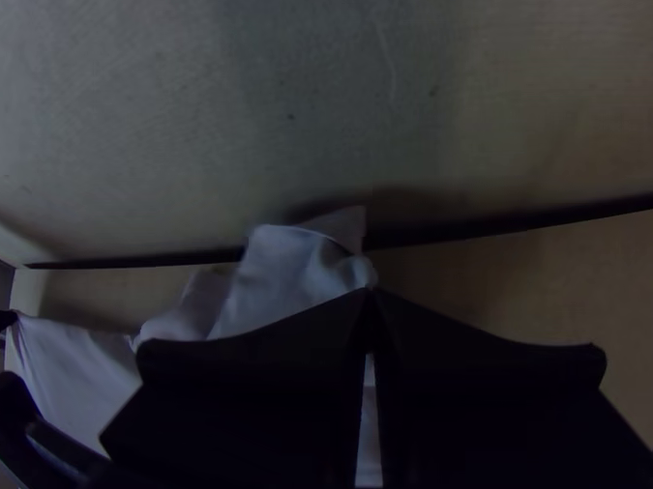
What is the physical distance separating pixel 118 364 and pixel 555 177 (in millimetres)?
304

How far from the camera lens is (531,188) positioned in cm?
13.7

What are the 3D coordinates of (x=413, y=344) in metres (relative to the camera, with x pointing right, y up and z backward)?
(0.015, -0.018, -0.055)

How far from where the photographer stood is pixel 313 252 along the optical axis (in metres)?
0.133

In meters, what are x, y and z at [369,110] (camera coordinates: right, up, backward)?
(0.014, 0.047, -0.110)

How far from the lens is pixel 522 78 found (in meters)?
0.084

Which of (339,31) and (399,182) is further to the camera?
(399,182)

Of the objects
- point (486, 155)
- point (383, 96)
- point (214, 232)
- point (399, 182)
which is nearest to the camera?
point (383, 96)

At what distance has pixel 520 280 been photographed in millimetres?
141

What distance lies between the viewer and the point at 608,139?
0.322ft

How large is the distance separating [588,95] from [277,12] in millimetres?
109

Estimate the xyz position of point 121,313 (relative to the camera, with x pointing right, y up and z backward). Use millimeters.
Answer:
(-185, -66, -253)

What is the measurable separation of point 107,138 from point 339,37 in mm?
126

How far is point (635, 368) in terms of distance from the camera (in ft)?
0.325

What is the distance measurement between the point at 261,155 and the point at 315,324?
0.095 metres

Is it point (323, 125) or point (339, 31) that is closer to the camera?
point (339, 31)

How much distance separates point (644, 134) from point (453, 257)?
0.115 metres

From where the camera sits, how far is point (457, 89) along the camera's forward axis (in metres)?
0.095

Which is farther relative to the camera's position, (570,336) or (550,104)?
(570,336)

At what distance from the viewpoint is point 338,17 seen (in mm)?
76

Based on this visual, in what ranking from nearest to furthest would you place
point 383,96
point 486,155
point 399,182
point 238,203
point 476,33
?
point 476,33 < point 383,96 < point 486,155 < point 399,182 < point 238,203

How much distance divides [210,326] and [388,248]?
10.5 centimetres

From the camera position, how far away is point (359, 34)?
8.1 cm
